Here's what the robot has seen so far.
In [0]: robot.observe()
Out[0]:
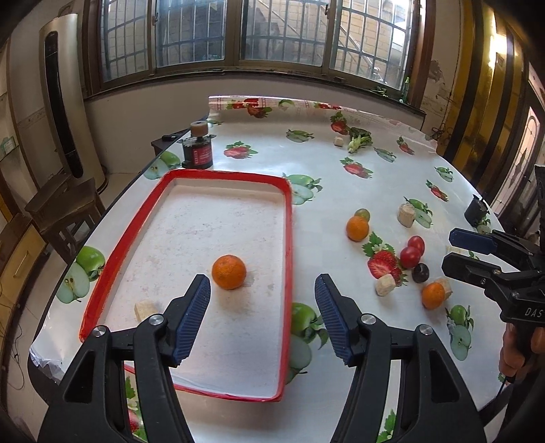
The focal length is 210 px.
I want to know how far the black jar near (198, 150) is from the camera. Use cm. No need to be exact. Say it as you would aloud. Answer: thirty-six centimetres
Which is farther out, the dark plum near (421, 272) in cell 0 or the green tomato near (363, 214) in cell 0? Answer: the green tomato
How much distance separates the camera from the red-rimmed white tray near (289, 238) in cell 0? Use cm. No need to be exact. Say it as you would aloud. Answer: twenty-four centimetres
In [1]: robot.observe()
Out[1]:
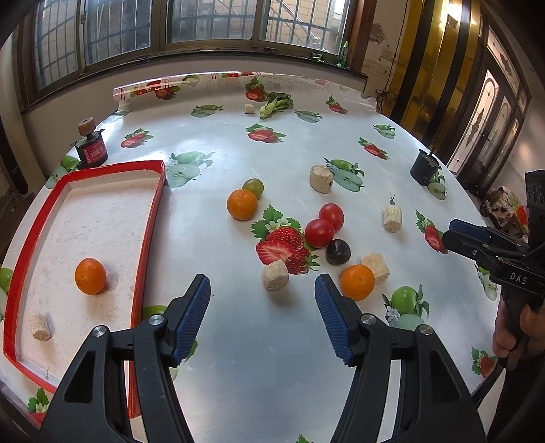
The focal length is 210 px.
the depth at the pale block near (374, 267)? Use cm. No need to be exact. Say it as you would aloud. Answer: nineteen centimetres
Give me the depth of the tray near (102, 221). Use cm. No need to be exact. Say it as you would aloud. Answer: twenty-one centimetres
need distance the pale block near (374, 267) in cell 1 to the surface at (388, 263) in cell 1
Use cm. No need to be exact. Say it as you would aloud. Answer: five centimetres
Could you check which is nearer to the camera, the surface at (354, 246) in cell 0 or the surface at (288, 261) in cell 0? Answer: the surface at (288, 261) in cell 0
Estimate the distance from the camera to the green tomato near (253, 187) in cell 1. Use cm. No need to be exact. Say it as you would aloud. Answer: twenty-five centimetres
